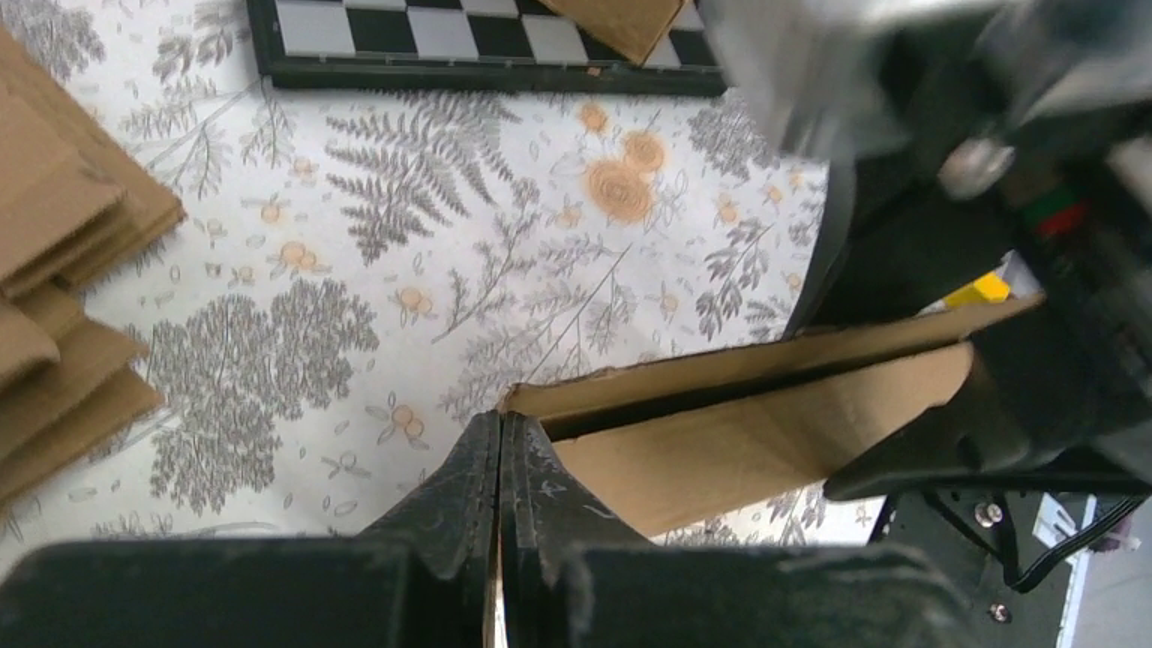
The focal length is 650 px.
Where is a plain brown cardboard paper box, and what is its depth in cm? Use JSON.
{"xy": [681, 455], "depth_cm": 16.9}
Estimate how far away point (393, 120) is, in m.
0.360
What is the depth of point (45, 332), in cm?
24.2
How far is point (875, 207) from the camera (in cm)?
15.6
